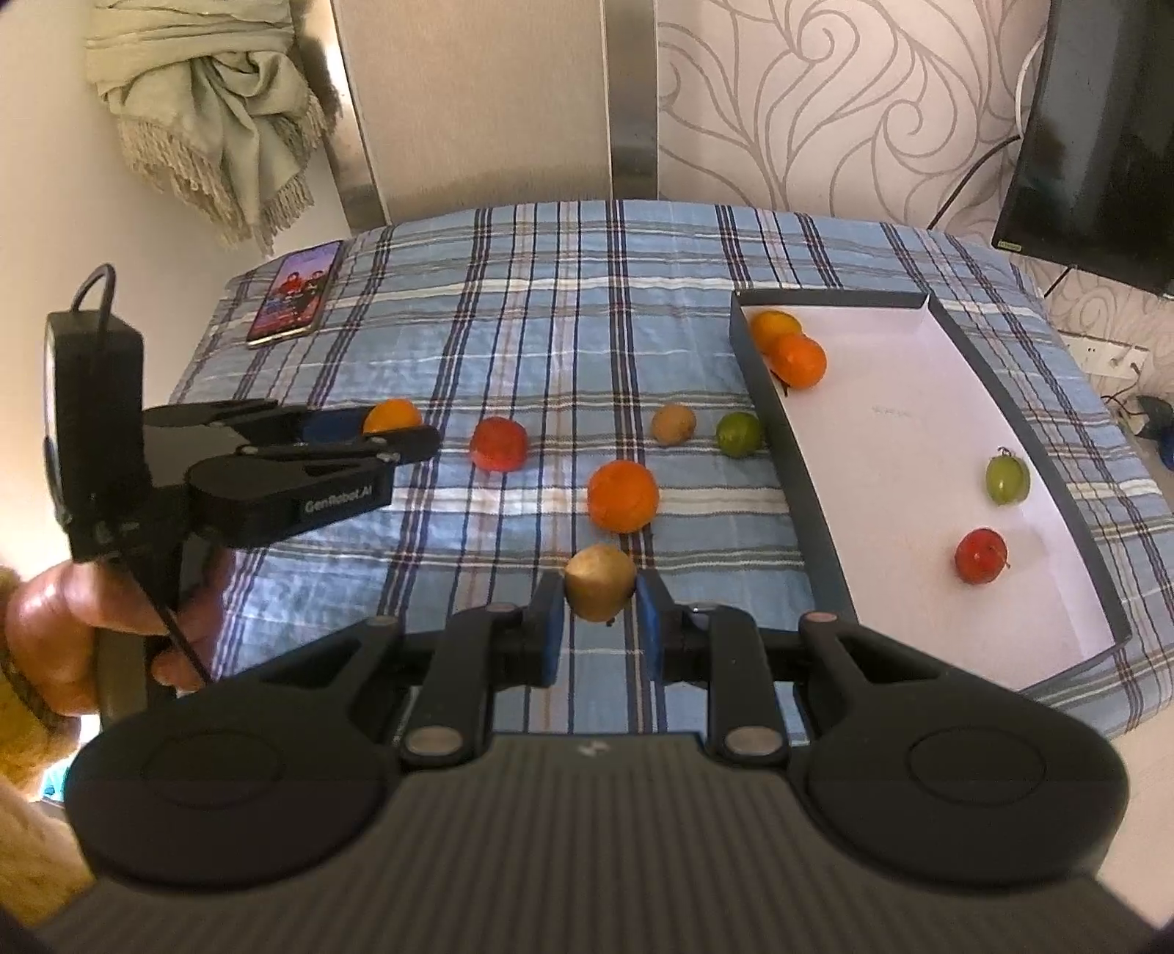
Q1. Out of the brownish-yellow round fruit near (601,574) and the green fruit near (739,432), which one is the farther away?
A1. the green fruit

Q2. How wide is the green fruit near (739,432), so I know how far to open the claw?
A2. 2.8 centimeters

